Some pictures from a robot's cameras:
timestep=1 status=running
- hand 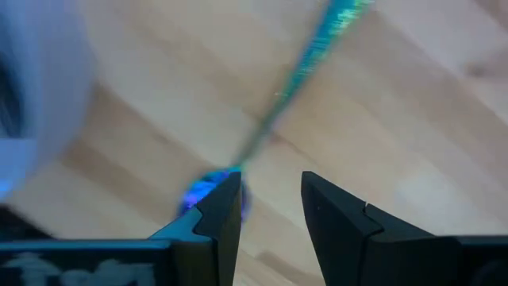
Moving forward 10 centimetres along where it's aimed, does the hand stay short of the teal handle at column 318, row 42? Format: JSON {"estimate": false}
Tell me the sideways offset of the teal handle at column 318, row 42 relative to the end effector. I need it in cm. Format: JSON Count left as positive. {"left_cm": -2.6}
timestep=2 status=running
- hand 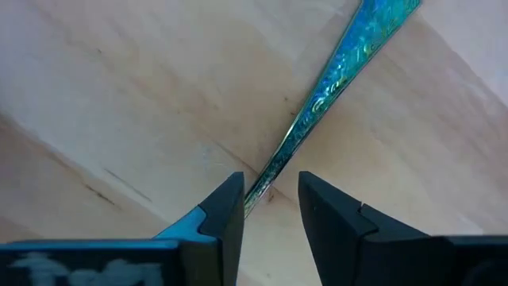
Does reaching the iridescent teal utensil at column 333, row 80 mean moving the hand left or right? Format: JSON {"estimate": "right"}
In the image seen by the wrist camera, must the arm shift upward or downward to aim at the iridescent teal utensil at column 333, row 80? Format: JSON {"estimate": "up"}
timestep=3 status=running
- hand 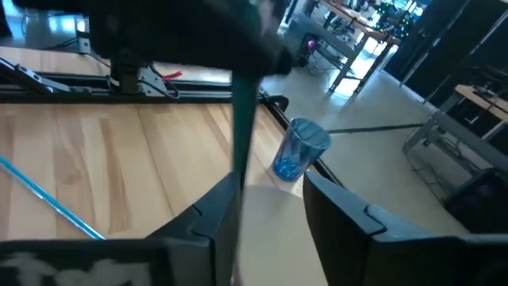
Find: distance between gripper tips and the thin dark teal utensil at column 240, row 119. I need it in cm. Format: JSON {"estimate_cm": 3.1}
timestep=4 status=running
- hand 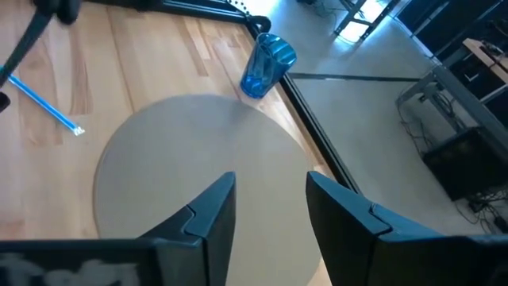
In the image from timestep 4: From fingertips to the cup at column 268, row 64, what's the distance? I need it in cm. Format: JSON {"estimate_cm": 42.2}
